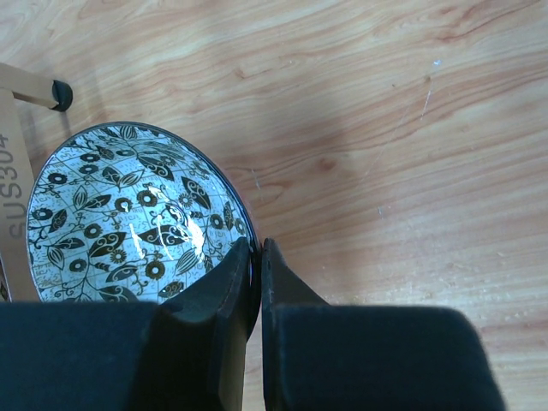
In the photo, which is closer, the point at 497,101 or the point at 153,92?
the point at 497,101

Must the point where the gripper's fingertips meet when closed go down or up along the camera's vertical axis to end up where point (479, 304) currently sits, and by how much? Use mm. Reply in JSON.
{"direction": "down", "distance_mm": 37}

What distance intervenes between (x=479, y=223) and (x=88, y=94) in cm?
28.4

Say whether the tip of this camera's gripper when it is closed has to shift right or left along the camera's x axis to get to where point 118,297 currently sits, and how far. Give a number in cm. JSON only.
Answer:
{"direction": "left", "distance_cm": 7.3}

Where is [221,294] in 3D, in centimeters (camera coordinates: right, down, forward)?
(-1.3, 2.3, 8.5)

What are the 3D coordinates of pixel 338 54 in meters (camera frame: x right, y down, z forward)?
(0.041, -0.091, 0.202)

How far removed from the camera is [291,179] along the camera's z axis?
21.3cm

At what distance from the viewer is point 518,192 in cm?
17.7

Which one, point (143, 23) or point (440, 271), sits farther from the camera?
point (143, 23)

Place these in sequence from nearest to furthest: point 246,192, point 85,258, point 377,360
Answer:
1. point 377,360
2. point 85,258
3. point 246,192

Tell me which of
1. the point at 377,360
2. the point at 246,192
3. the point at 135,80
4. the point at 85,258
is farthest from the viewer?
the point at 135,80

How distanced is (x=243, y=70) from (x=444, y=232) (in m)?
0.160

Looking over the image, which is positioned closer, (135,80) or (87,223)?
(87,223)

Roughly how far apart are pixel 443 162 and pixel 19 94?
10.95 inches

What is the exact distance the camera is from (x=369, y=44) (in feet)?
0.645

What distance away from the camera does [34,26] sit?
0.269 metres

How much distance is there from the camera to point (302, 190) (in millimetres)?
211

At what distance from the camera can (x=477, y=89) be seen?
0.595 ft

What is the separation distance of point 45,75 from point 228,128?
169mm

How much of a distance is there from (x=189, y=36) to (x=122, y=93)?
0.067 metres

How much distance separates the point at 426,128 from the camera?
0.189 metres

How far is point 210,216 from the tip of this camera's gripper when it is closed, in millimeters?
36

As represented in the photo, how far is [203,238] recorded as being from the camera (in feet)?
0.578

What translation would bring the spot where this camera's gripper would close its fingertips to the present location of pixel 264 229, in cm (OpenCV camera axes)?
(0.2, -0.3, 7.0)

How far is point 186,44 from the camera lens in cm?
23.1

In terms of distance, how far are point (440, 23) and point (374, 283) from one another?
154 millimetres

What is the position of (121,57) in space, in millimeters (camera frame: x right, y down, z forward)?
(-112, -109, 247)
